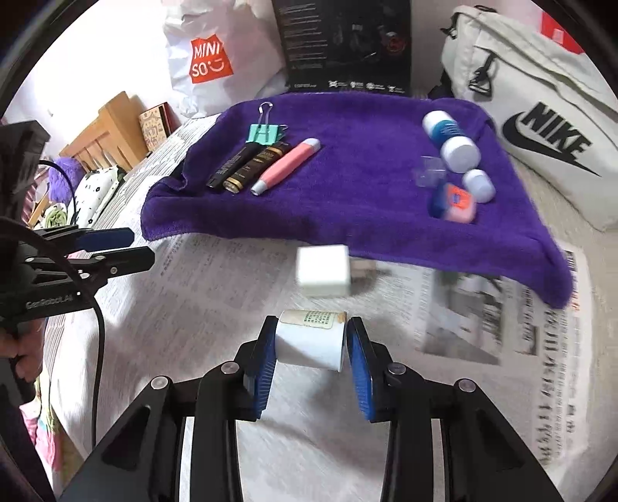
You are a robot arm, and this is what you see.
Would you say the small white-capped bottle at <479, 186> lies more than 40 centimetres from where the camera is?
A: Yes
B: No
B
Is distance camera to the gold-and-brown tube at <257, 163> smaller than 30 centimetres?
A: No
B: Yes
B
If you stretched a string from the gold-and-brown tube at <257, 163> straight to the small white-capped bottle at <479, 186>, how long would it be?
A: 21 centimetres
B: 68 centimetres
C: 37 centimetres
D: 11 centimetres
A
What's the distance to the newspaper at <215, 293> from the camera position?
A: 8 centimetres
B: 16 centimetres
B
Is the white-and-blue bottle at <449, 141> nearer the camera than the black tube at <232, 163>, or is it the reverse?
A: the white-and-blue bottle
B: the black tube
A
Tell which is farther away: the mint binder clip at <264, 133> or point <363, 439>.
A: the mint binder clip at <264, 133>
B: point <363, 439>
A
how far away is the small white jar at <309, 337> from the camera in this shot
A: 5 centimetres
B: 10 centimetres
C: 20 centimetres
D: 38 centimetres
B
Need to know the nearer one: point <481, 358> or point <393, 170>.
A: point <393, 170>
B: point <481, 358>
B
